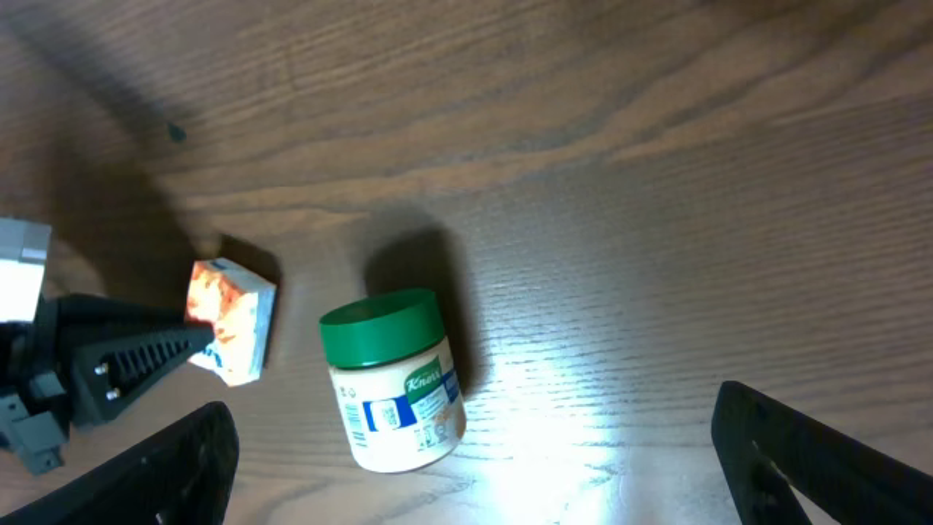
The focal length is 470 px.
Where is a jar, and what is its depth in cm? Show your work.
Position in the image: (384, 337)
Opposite edges: (337, 397), (451, 368)
Size in the image = √((451 − 337)² + (397 − 368)²) = 118 px
Actual size ≈ 6.0 cm
Distance from the camera = focal length × actual size / size in the image = 470 × 6.0 / 118 = 23.9 cm
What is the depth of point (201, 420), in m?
0.085
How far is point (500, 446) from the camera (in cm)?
29.3
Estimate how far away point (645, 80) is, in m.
0.231
